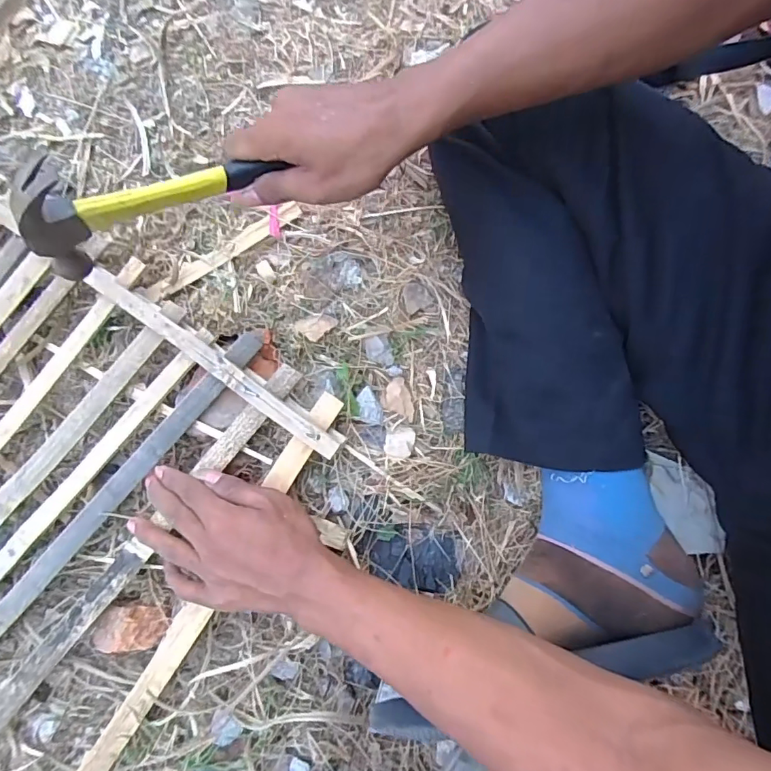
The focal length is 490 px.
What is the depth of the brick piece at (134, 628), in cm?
40.3
